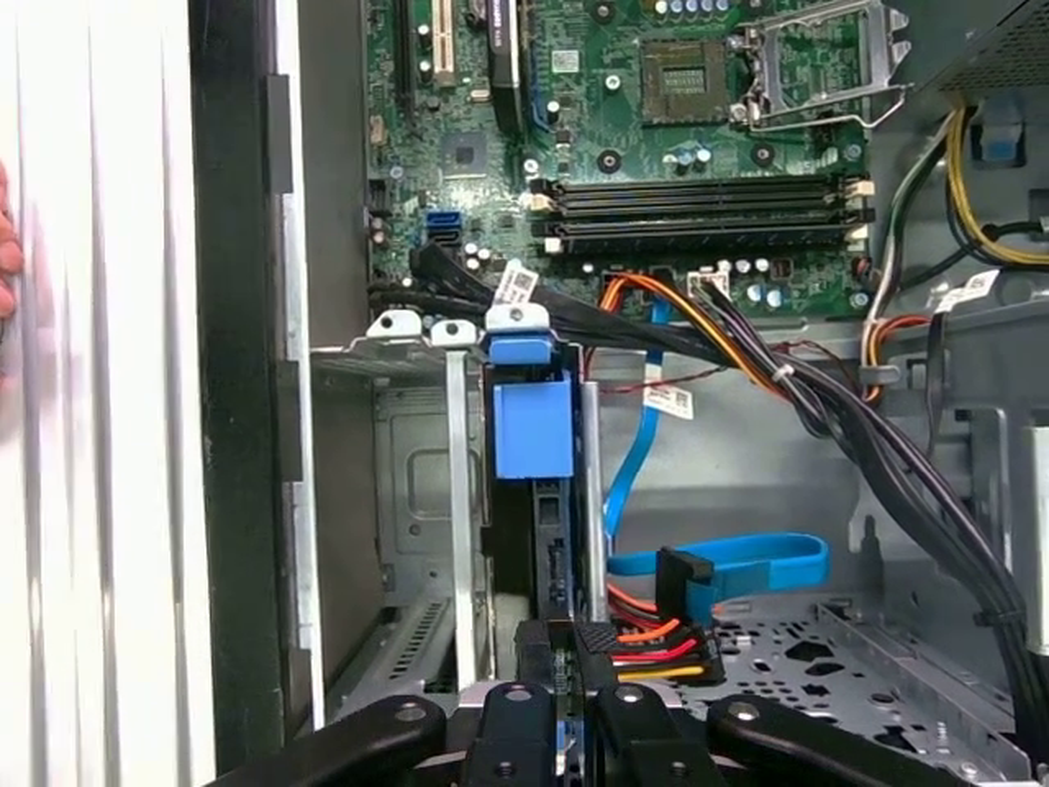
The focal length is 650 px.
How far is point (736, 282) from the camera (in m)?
0.318
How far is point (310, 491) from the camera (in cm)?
17.3
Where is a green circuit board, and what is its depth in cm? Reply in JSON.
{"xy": [438, 154], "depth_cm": 32.3}
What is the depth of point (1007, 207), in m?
0.323
